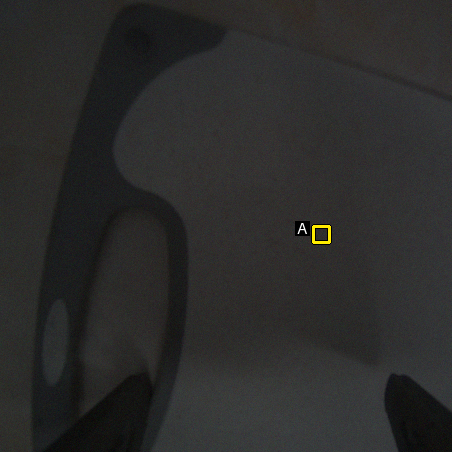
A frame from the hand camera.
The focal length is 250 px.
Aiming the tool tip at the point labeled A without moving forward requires 22 millimetres right and 48 millimetres up.
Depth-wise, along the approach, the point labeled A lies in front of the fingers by 17 millimetres.
